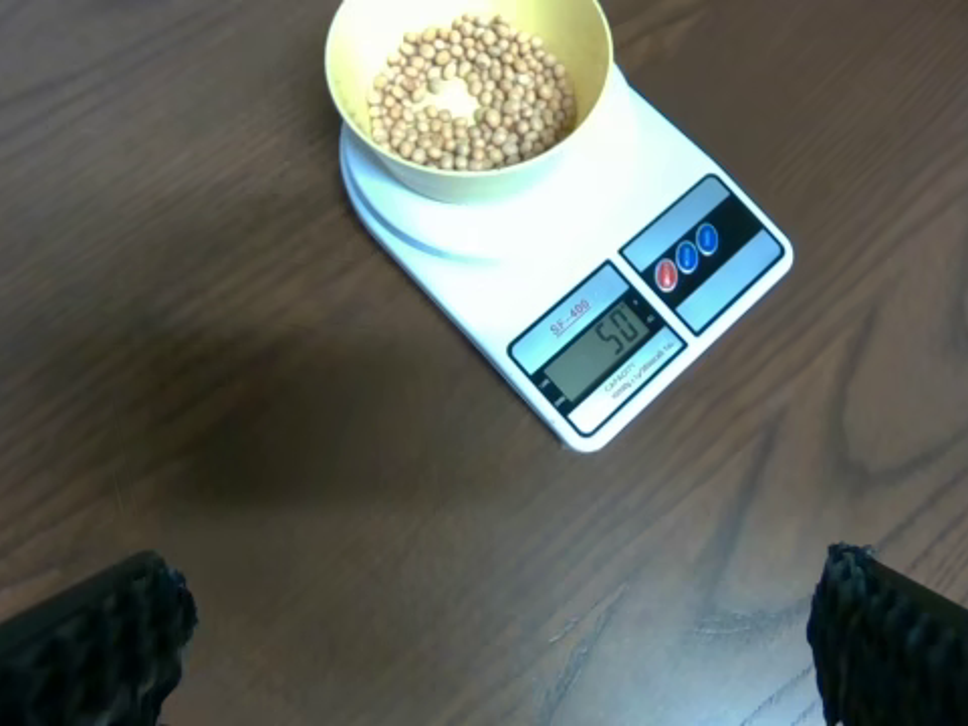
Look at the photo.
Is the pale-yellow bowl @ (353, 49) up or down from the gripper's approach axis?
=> up
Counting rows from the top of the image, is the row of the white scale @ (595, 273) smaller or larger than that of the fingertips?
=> smaller
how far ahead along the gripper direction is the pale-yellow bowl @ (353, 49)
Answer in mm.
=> 243 mm
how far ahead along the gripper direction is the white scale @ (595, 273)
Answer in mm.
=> 226 mm
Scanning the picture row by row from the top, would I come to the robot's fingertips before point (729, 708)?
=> yes
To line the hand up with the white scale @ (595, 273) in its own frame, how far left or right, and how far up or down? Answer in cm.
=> right: 4.3 cm, then down: 2.5 cm
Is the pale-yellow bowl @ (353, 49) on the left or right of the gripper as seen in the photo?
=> left
